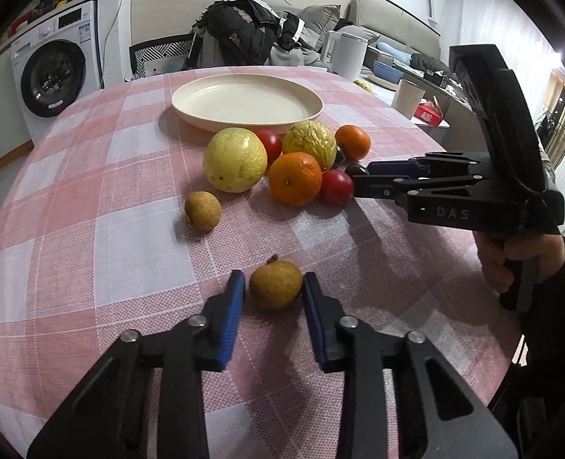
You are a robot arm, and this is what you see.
Determine whether the surface at (279, 86) is positioned at a distance of less than 60 cm from the camera.
1: Yes
2: No
Answer: 1
The surface at (297, 49) is how far from the surface at (279, 86)?
1: 89.3 cm
2: 131.4 cm
Answer: 2
For this image, determine the depth of the surface at (356, 227).
1: 94.4 cm
2: 44.7 cm
3: 21.2 cm
Answer: 3
